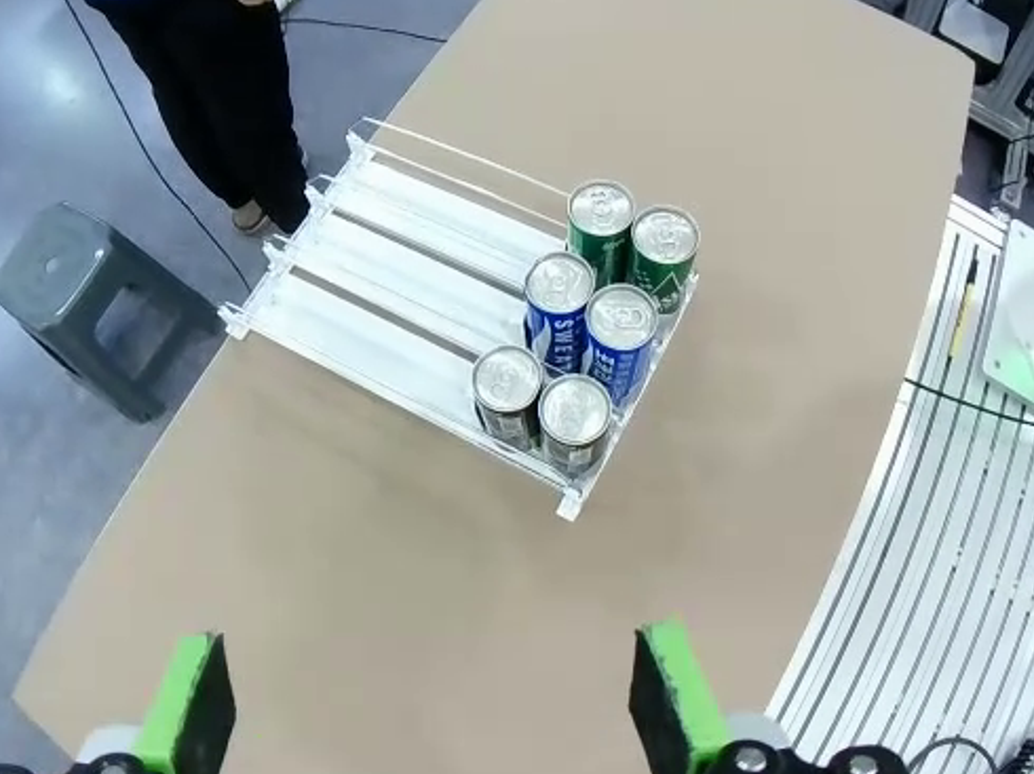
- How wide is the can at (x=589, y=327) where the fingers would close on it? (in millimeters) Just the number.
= 44
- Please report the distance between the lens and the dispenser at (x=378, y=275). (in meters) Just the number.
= 0.721
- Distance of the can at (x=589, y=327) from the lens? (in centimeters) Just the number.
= 52.2
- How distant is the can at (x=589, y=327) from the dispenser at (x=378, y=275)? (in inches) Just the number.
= 10.5
